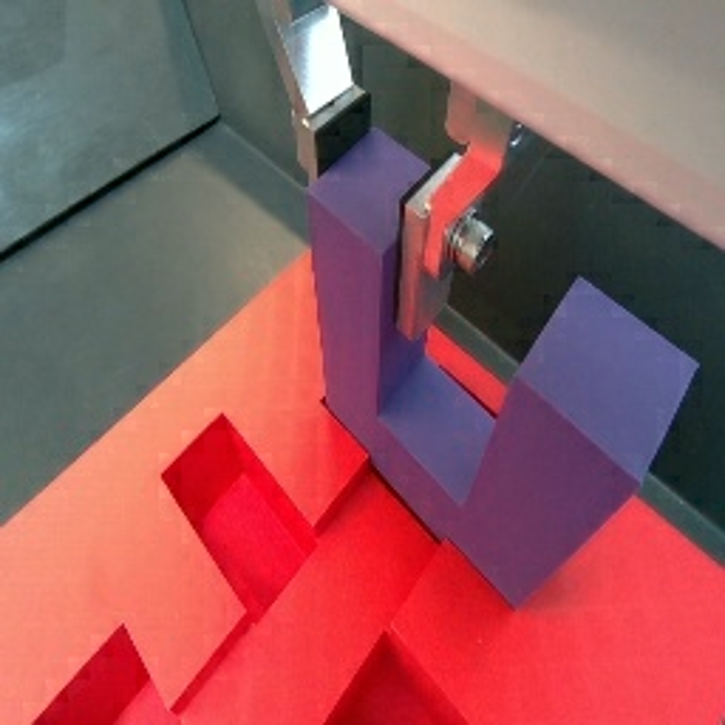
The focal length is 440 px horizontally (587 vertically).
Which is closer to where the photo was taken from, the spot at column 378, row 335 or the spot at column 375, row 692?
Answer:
the spot at column 378, row 335
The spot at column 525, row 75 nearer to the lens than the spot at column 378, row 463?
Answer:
yes
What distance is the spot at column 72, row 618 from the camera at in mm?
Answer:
around 164 millimeters
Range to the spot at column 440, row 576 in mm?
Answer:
around 167 millimeters
